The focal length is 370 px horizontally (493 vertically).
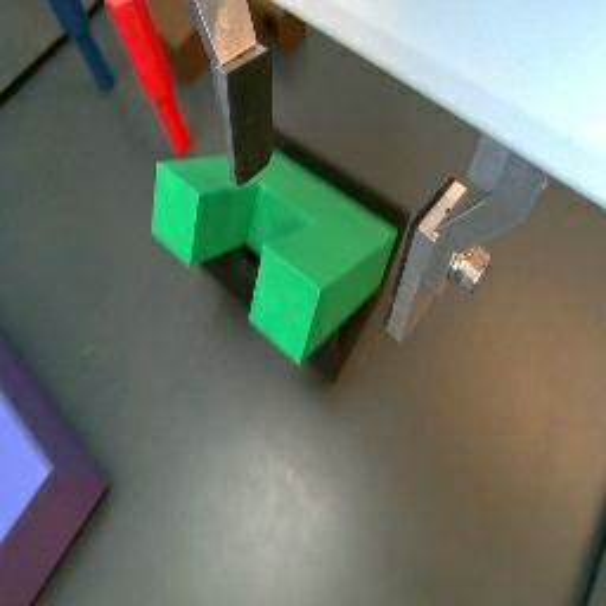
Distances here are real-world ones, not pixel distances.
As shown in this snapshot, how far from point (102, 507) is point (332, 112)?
0.902 ft

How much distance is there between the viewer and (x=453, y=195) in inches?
4.21

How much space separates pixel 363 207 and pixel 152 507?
0.19m

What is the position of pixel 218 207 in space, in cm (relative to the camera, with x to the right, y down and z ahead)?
(-4.0, -3.8, 19.1)

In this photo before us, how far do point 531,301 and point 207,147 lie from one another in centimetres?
25.9

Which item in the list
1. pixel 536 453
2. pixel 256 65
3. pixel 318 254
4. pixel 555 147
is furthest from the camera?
pixel 536 453

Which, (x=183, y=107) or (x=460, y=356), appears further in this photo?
(x=183, y=107)

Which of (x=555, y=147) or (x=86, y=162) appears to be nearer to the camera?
(x=555, y=147)

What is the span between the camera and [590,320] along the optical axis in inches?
8.95

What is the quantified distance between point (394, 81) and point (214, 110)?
15.8 cm

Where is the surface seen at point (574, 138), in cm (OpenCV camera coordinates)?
(4.6, -2.1, 6.0)

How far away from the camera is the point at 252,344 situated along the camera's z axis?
9.79 inches

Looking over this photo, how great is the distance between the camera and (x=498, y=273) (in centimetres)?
24.5

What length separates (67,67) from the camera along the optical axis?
37.6cm

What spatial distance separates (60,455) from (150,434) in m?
0.05

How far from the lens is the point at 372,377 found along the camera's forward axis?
23.2cm

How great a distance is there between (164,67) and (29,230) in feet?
0.52

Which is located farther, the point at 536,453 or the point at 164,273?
the point at 164,273

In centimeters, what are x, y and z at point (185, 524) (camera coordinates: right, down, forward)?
(-6.4, 9.6, 21.5)

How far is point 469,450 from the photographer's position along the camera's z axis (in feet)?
0.69

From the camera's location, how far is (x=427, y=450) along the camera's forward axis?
0.700 feet

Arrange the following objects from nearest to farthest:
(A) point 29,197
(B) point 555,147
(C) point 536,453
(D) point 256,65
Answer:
(B) point 555,147
(D) point 256,65
(C) point 536,453
(A) point 29,197

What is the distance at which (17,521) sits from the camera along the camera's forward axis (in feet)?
0.58
